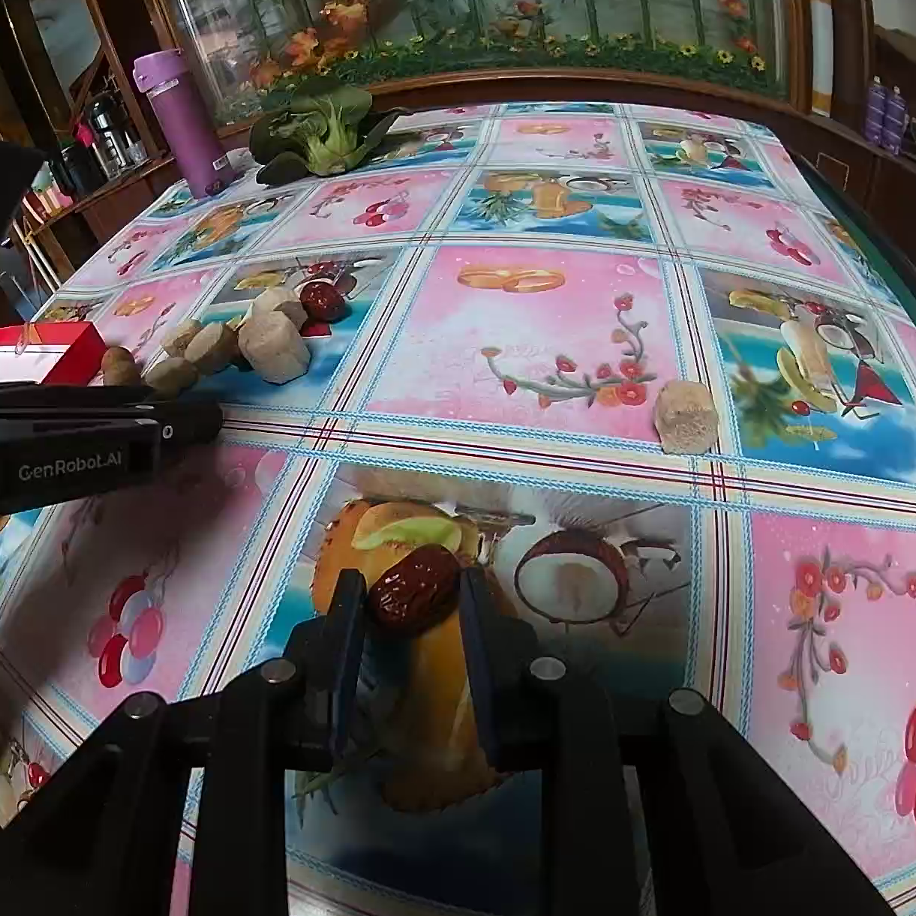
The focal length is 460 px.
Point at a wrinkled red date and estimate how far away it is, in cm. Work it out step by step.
Pixel: (410, 596)
Endpoints: (378, 624), (458, 561)
Span in pixels = √((458 - 378)² + (624 - 561)²) = 102 px
Physical span ≈ 2.7 cm
Depth = focal length · physical span / span in pixels = 460 · 2.7 / 102 = 12.2 cm
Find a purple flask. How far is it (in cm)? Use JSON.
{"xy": [193, 122], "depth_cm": 39.9}
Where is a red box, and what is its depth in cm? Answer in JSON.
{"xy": [77, 352], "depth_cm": 24.0}
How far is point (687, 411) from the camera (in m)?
0.124
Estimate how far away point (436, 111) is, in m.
0.442
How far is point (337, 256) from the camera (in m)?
0.263
